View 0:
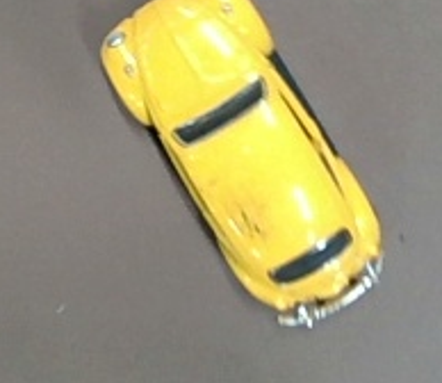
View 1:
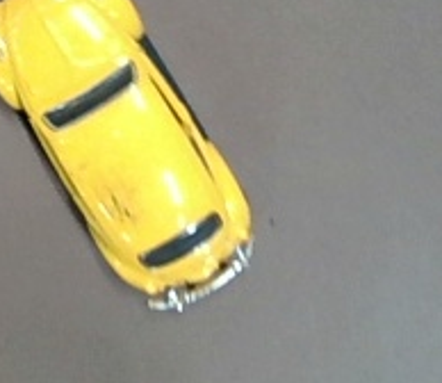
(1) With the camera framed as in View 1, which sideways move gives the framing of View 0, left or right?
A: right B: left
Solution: B
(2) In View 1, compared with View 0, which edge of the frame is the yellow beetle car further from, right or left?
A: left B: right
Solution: B
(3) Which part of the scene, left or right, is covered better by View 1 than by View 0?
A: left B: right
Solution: B
